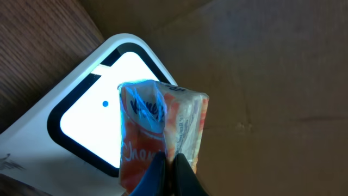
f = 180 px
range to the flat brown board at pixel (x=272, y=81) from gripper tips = 13.4 cm
